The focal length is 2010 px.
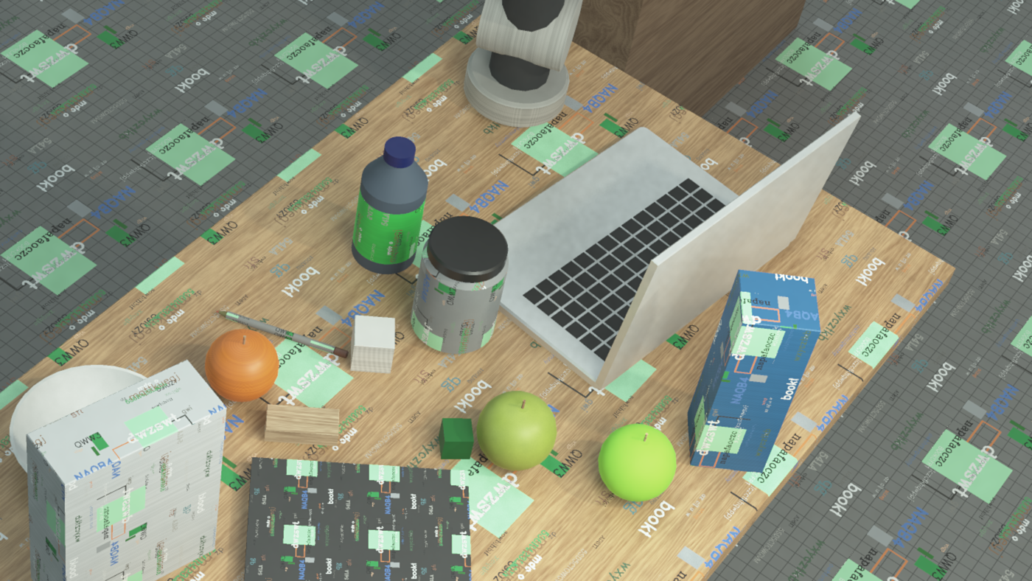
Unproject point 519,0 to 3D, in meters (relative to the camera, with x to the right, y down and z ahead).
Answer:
(0.003, -0.294, 2.044)

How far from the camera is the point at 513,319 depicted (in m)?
1.98

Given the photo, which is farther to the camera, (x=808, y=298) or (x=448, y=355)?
(x=448, y=355)

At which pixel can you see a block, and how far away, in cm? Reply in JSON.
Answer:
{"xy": [372, 344], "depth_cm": 188.5}

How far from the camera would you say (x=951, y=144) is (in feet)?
11.15

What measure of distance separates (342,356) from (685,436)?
335 mm

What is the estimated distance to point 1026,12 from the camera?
12.058 ft

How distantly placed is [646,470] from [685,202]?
1.311 ft

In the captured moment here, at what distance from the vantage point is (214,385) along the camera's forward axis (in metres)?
1.84

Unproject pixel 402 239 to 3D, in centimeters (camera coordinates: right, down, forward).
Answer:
(-11.1, -4.9, 196.6)

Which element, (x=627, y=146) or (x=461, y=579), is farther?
(x=627, y=146)

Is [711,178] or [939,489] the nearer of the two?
[711,178]

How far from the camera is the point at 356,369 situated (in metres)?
1.91

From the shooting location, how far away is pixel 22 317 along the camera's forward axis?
2.83 meters

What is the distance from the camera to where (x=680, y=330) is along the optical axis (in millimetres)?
2011

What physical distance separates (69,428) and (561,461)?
1.644 feet

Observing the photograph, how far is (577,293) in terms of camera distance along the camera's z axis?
2.00m

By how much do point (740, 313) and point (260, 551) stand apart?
46.5cm

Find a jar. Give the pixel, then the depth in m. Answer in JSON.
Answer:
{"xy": [460, 284], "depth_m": 1.868}
